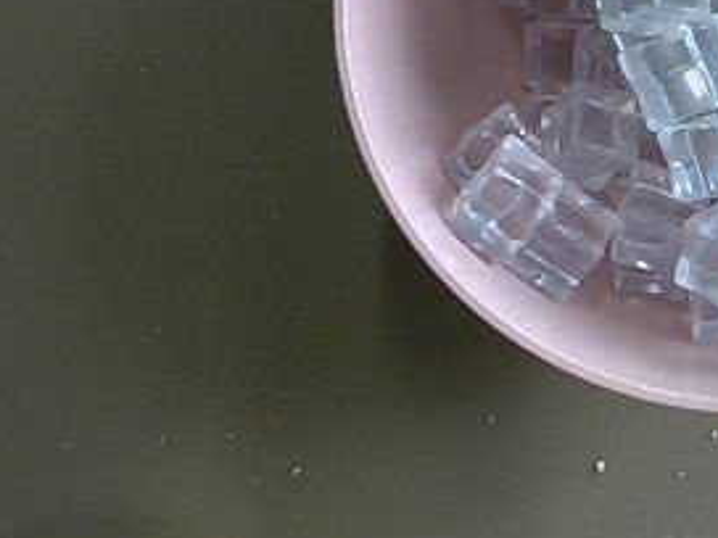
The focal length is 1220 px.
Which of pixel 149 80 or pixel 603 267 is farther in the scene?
pixel 149 80

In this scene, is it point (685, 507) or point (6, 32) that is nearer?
point (685, 507)

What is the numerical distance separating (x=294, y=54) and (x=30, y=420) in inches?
5.94

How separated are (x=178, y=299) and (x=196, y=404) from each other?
0.116 ft

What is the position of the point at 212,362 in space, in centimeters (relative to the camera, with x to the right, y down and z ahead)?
(-4.8, 3.1, 41.3)

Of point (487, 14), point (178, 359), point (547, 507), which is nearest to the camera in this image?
point (487, 14)

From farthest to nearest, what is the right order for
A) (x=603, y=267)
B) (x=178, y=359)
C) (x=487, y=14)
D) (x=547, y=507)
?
(x=178, y=359) → (x=547, y=507) → (x=487, y=14) → (x=603, y=267)

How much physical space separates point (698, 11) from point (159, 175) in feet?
0.64

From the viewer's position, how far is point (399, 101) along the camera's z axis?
1.066 feet

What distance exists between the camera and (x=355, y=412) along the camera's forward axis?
0.40 metres

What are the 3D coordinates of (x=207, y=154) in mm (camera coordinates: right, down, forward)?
(-50, -38, 413)

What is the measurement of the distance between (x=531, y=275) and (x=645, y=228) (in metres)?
0.03

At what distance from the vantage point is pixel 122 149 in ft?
1.38

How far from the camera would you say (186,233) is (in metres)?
0.41

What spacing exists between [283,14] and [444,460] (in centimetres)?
15.6

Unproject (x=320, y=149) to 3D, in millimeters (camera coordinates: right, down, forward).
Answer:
(-12, -40, 405)

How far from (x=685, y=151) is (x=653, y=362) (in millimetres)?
55

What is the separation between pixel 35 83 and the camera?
16.74 inches

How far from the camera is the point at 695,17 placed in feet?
0.96

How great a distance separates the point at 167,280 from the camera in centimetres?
41.6

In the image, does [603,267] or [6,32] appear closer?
[603,267]

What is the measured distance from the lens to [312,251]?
406 millimetres

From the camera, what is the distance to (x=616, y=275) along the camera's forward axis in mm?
339
